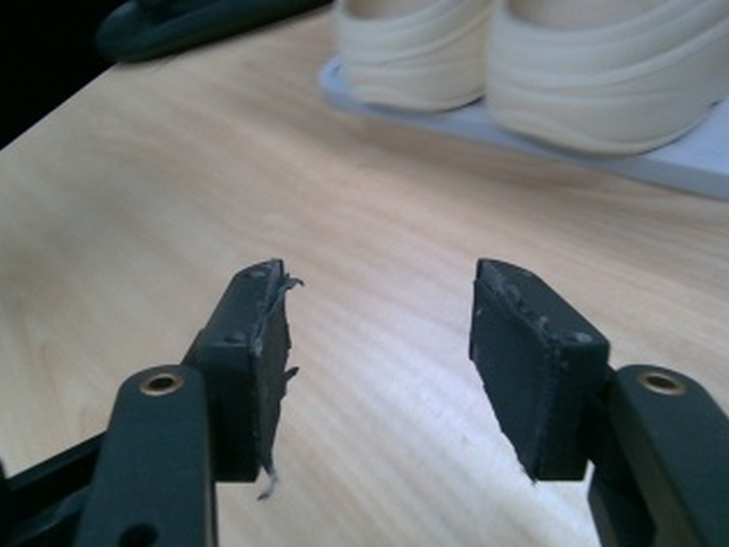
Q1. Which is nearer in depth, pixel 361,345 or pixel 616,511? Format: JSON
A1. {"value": "pixel 616,511"}

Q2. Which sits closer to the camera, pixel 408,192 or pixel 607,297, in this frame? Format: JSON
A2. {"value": "pixel 607,297"}

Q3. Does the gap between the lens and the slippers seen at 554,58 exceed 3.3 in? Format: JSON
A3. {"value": true}

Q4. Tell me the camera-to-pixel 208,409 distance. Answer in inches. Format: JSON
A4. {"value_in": 2.9}

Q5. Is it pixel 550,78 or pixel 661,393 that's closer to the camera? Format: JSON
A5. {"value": "pixel 661,393"}

